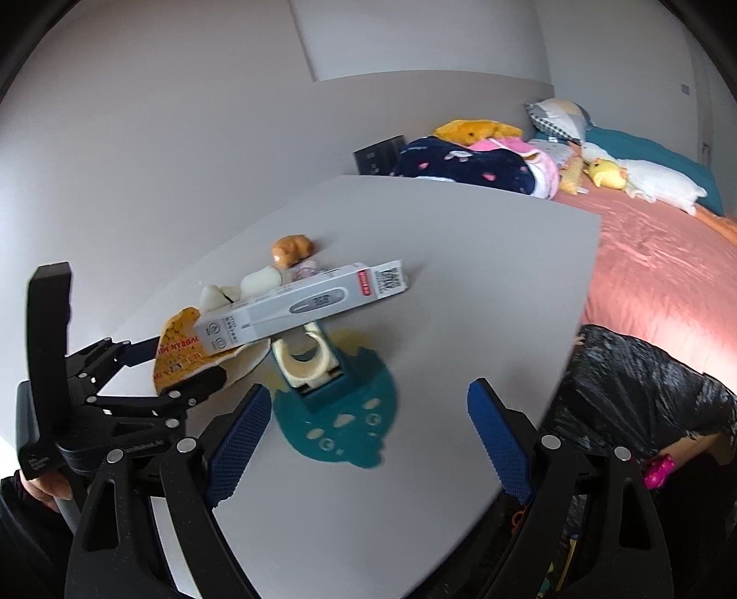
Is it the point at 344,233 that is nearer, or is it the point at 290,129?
the point at 344,233

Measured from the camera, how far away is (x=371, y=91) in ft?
1.664

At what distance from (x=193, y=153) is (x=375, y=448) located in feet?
1.555

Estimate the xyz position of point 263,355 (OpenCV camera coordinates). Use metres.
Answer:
(-0.082, 0.035, 0.208)

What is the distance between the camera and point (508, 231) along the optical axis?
0.261 m

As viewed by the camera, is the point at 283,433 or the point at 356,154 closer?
the point at 283,433

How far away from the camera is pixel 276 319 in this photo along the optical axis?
19.3 centimetres

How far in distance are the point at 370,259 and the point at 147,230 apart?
0.363 meters

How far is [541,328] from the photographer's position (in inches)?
6.67

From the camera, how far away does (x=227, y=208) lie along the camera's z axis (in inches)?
16.54

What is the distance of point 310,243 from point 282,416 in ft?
0.646

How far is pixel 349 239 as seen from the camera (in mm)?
318

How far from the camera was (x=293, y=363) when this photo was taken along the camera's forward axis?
0.147 m

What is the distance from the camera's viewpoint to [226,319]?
183mm

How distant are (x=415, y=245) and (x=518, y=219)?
0.412ft

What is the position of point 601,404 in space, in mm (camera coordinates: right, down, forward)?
(292, 118, 251)
